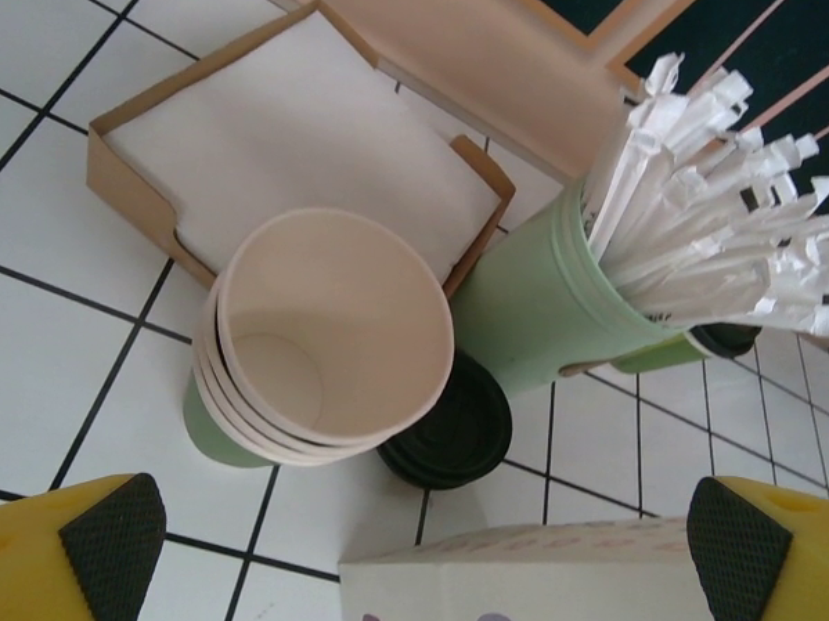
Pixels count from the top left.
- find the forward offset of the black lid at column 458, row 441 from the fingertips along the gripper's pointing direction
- 20.6 cm
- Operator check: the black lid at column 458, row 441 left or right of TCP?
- right
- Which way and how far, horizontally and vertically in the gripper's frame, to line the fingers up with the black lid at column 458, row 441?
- 2.3 cm right; 16.3 cm down
